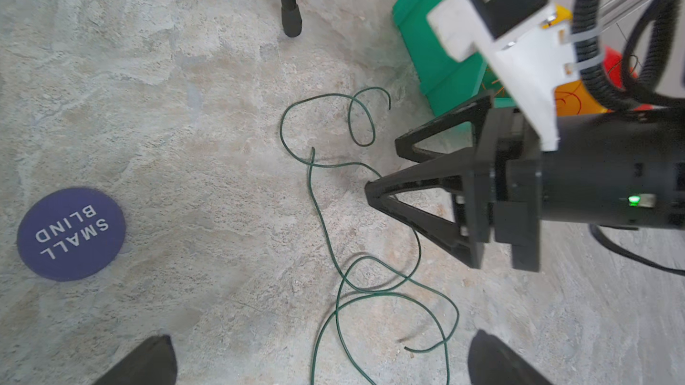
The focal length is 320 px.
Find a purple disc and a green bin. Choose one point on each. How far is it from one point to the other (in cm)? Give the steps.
Purple disc: at (74, 227), depth ≈ 17.3 cm
Green bin: at (452, 82), depth ≈ 32.2 cm
Gap across the image ≈ 28.7 cm
Depth gap = 32.2 - 17.3 = 14.9 cm
Straight-line distance = sqrt(gap across the image^2 + depth gap^2) = sqrt(28.7^2 + 14.9^2) = 32.3 cm
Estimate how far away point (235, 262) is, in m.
0.206
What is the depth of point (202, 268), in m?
0.196
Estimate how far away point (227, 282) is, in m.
0.199
